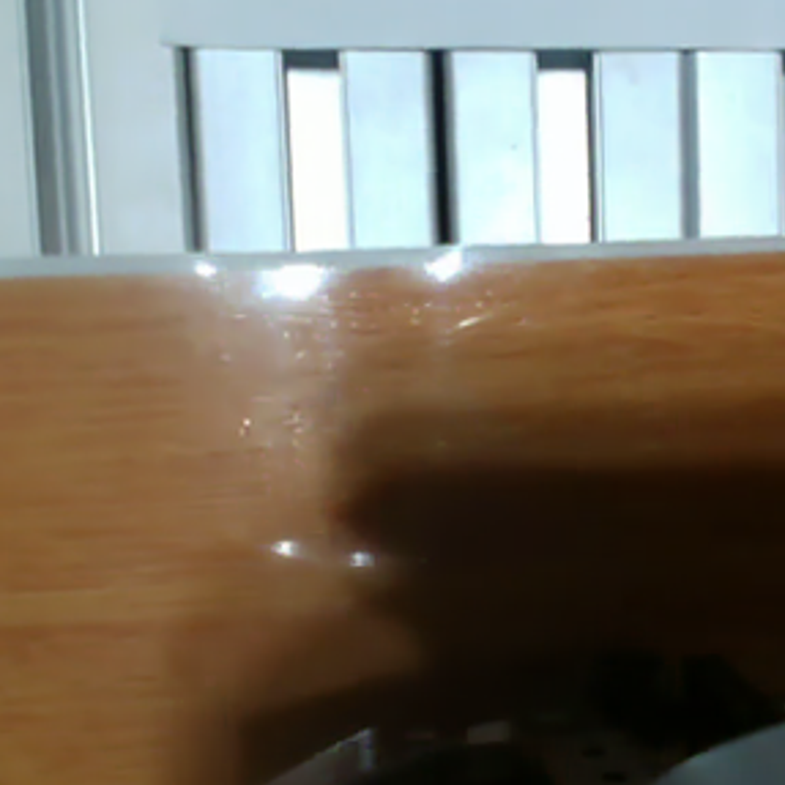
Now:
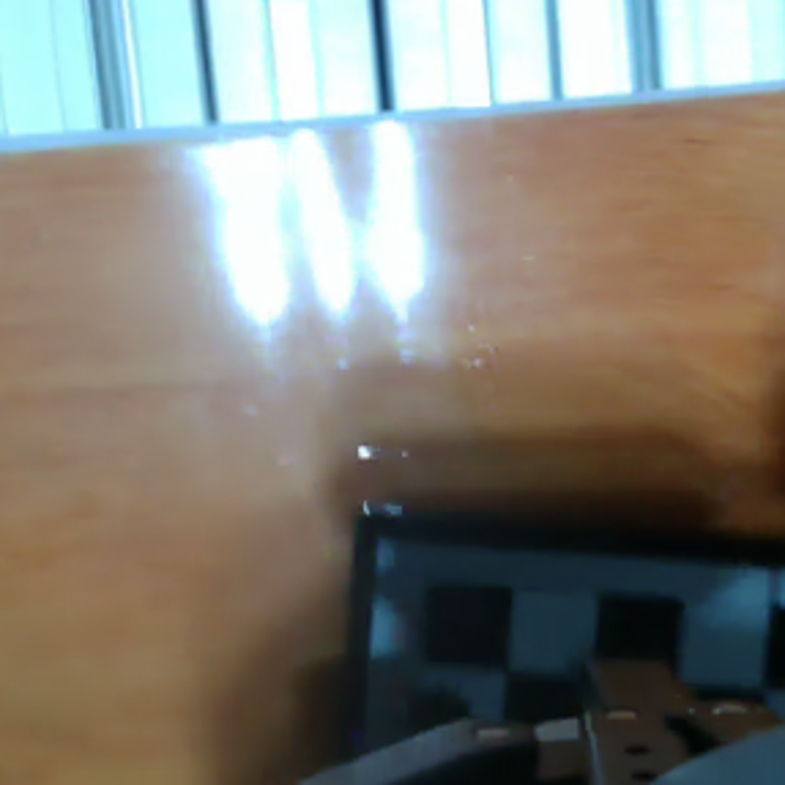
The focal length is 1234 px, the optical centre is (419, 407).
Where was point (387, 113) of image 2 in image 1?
[445, 244]
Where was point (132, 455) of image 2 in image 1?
[55, 720]
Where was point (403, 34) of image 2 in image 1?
[473, 124]
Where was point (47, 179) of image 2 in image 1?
out of view
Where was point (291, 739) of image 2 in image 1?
out of view
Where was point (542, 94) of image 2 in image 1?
[670, 223]
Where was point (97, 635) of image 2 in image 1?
out of view
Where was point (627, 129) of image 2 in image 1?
out of view
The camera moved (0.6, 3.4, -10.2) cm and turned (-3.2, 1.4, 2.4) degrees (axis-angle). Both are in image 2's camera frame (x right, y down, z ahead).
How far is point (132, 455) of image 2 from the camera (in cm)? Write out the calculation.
Match in image 1: (55, 720)
Lens distortion: small
Corrected for the turn = (55, 720) rotated by (3.2, -1.4, -2.4) degrees = (39, 665)
Parallax in y = 665 - 455 = 210 px
Pixels from centre = 665 - 407 = 258 px
Depth = (focal length × move down - pixels from centre × move ahead) / parallax = (1234 × 3.4 - 258 × (-10.2)) / 210 = (4195.6 - (-2631.6)) / 210 = 6827.2 / 210 = 32.5 cm
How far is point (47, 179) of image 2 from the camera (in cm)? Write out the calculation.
Match in image 1: out of view, so can't triangulate
Depth by eye ≈ 32.4 cm
